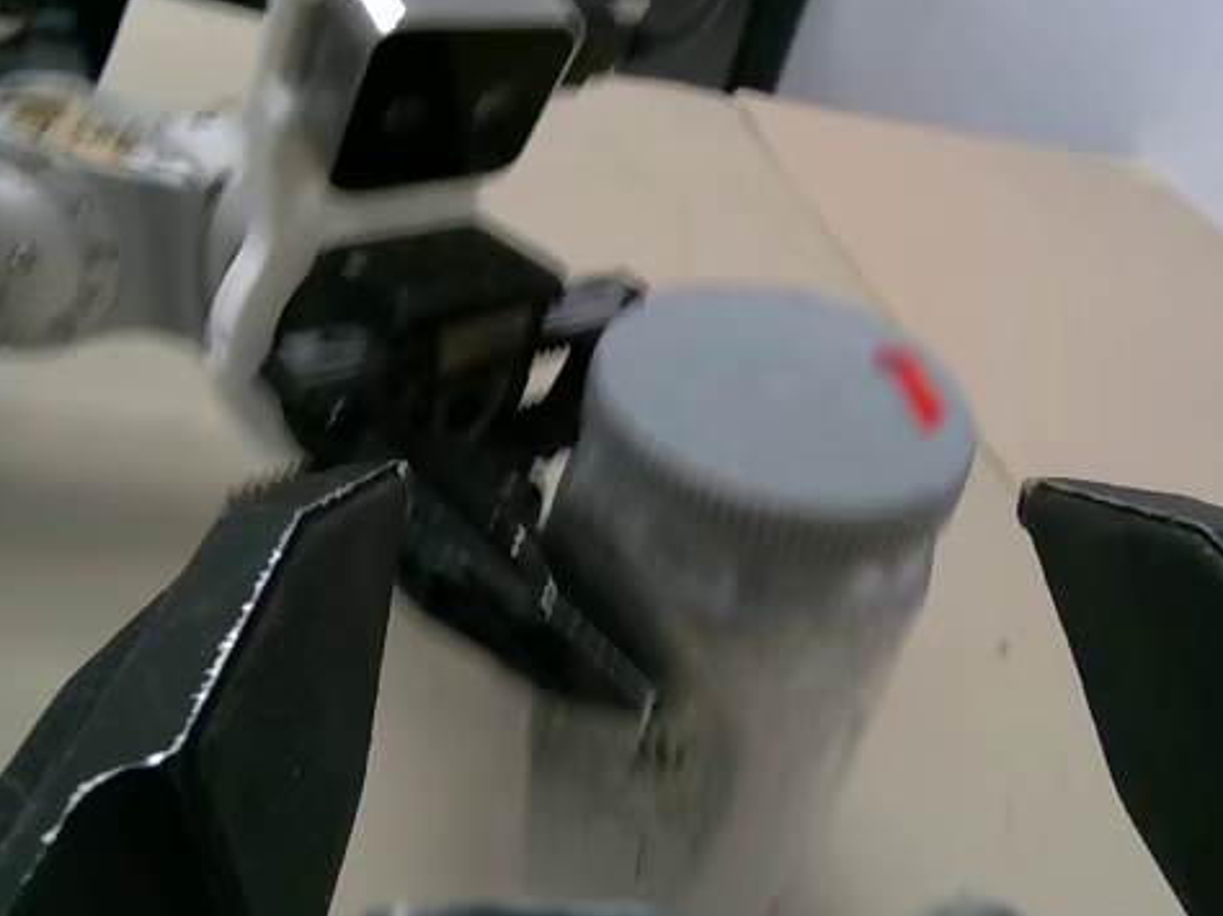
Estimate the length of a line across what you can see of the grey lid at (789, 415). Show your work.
True span ≈ 5.1 cm
Opposite edges: (591, 368), (970, 458)
Span in pixels = sqrt((970 - 591)^2 + (458 - 368)^2) = 390 px
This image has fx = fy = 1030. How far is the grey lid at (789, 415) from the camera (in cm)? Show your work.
Distance from the camera = focal length * true span / span in pixels = 1030 * 5.1 / 390 = 13.5 cm
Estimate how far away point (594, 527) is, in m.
0.14
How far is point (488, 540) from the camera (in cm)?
16.0
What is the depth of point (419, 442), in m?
0.18
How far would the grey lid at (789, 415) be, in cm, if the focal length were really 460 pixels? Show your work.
Distance from the camera = focal length * true span / span in pixels = 460 * 5.1 / 390 = 6.0 cm
